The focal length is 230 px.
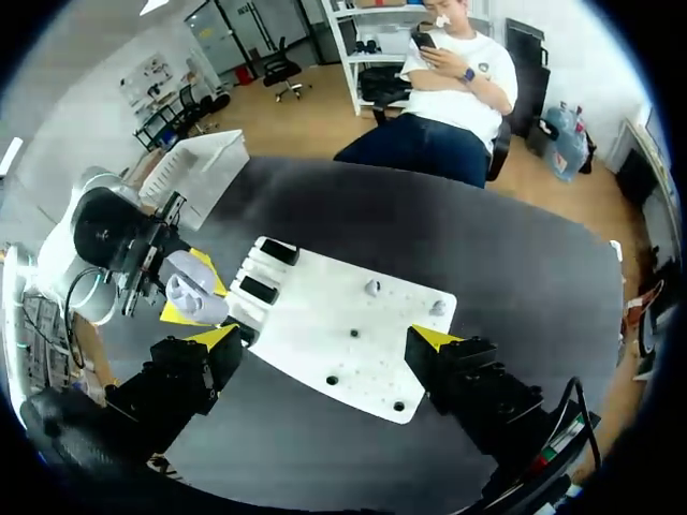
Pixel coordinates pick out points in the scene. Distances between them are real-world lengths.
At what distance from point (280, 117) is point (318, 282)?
2426mm

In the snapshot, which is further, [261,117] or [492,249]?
[261,117]

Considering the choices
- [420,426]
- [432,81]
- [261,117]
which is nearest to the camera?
[420,426]

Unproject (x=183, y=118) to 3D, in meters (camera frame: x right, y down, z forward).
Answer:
(-2.105, -1.874, 2.320)

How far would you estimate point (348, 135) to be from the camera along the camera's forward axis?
1.652 metres

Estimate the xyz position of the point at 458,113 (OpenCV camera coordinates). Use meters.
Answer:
(0.468, -0.502, 0.624)

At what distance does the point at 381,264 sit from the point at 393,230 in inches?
2.12

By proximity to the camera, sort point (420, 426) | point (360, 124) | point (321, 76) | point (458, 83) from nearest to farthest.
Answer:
point (420, 426), point (458, 83), point (360, 124), point (321, 76)

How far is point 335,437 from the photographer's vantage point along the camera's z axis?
0.196 m

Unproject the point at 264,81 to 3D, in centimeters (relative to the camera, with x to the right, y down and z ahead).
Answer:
(-76.6, -195.4, 200.7)

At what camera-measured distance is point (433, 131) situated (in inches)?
26.28

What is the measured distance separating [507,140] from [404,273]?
0.738 m

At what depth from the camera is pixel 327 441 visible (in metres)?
0.195

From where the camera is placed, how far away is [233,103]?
3001 millimetres

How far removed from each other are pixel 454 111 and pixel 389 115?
117.8 centimetres

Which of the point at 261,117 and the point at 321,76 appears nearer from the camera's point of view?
the point at 261,117

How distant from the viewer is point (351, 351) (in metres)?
0.238

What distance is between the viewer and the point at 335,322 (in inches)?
10.19

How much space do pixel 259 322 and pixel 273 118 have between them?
2.505 m

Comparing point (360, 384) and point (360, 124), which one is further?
point (360, 124)

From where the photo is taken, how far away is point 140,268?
155 millimetres

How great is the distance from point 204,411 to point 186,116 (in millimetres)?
3527

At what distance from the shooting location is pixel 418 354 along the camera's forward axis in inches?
3.61
